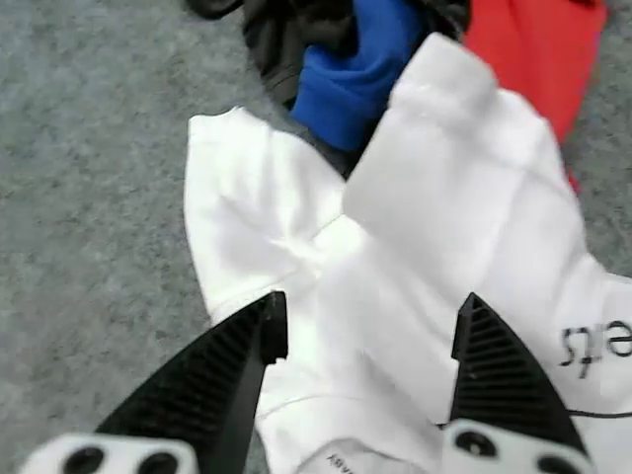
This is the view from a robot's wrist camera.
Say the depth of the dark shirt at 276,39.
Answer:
It's 0.196 m away.
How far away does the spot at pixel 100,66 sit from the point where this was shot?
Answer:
Roughly 0.202 m.
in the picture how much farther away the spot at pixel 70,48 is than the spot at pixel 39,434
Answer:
Roughly 0.054 m.
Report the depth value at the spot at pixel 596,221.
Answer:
0.197 m, roughly.
